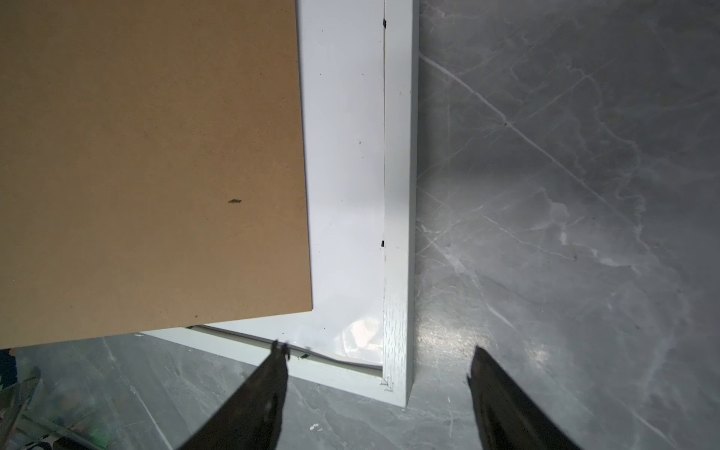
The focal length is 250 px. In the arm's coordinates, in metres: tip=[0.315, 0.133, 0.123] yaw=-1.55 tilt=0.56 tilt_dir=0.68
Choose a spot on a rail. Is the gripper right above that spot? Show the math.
Rail: at (399, 195)
Going straight down, the gripper lands at: (423, 282)
Offset right in the picture ≈ -0.014 m
Offset up in the picture ≈ 0.062 m
Picture right, in the arm's axes = (cos(yaw), sin(yaw)) = (cos(-1.55), sin(-1.55)) = (0.021, -1.000)
Picture up, in the arm's axes = (-sin(yaw), cos(yaw)) = (1.000, 0.021)
Move = offset right · picture right + offset up · picture up = -0.014 · (0.021, -1.000) + 0.062 · (1.000, 0.021) = (0.062, 0.015) m
Goal = tip + move = (0.315, 0.133) + (0.062, 0.015) = (0.377, 0.148) m
Distance to move = √(0.062² + 0.015²) = 0.064 m
Lined up (within 0.02 m)? 0.064 ≥ 0.02, so no
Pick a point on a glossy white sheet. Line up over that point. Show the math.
Glossy white sheet: at (342, 156)
Going straight down, the gripper lands at: (423, 282)
Offset right in the picture ≈ -0.060 m
Offset up in the picture ≈ 0.092 m
Picture right, in the arm's axes = (cos(yaw), sin(yaw)) = (cos(-1.55), sin(-1.55)) = (0.021, -1.000)
Picture up, in the arm's axes = (-sin(yaw), cos(yaw)) = (1.000, 0.021)
Move = offset right · picture right + offset up · picture up = -0.060 · (0.021, -1.000) + 0.092 · (1.000, 0.021) = (0.091, 0.062) m
Goal = tip + move = (0.315, 0.133) + (0.091, 0.062) = (0.406, 0.195) m
Distance to move = √(0.091² + 0.062²) = 0.110 m
Lined up to begin with (within 0.02 m)? 0.110 ≥ 0.02, so no
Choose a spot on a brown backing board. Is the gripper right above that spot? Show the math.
Brown backing board: at (148, 156)
Going straight down, the gripper lands at: (423, 282)
Offset right in the picture ≈ -0.180 m
Offset up in the picture ≈ 0.089 m
Picture right, in the arm's axes = (cos(yaw), sin(yaw)) = (cos(-1.55), sin(-1.55)) = (0.021, -1.000)
Picture up, in the arm's axes = (-sin(yaw), cos(yaw)) = (1.000, 0.021)
Move = offset right · picture right + offset up · picture up = -0.180 · (0.021, -1.000) + 0.089 · (1.000, 0.021) = (0.085, 0.182) m
Goal = tip + move = (0.315, 0.133) + (0.085, 0.182) = (0.400, 0.315) m
Distance to move = √(0.085² + 0.182²) = 0.201 m
Lined up (within 0.02 m)? 0.201 ≥ 0.02, so no
